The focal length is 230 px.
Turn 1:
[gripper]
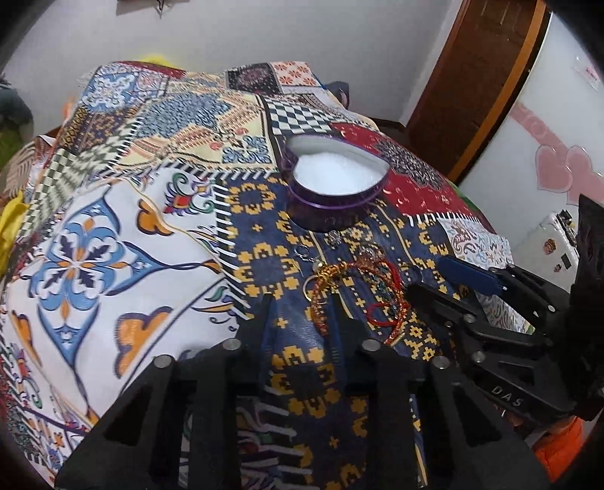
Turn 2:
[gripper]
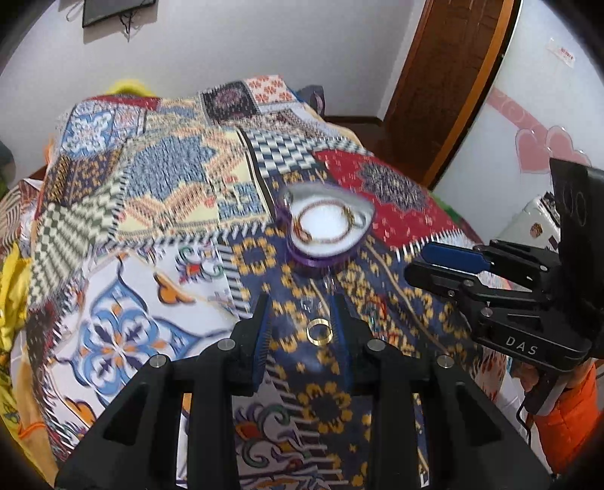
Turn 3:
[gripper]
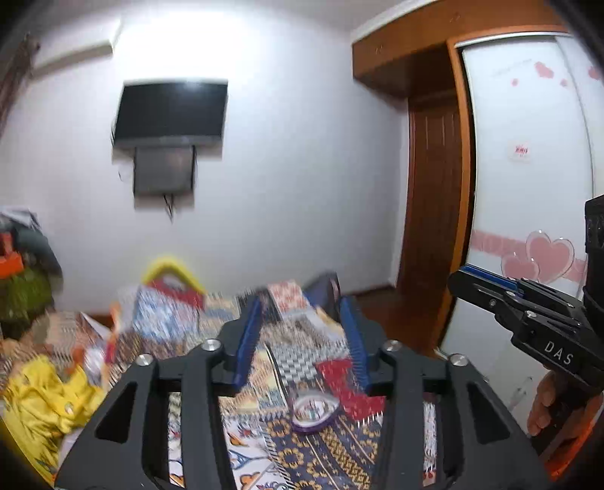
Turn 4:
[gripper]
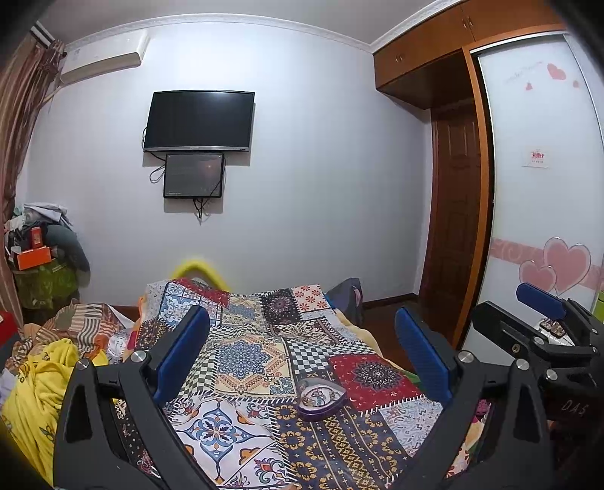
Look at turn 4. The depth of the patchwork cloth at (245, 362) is 47.0 cm.
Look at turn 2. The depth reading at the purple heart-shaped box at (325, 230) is 21.1 cm.
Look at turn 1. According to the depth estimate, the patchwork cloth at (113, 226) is 11.3 cm from the camera.
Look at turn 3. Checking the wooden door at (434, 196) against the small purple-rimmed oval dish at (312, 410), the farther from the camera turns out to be the wooden door.
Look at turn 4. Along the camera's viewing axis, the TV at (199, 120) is 124.0 cm out.
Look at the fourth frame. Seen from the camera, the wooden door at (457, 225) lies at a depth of 171.0 cm.
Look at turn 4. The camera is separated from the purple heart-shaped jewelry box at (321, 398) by 36.3 cm.
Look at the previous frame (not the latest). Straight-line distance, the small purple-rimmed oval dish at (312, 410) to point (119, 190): 152.2 cm.
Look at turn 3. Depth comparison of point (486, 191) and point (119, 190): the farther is point (119, 190).
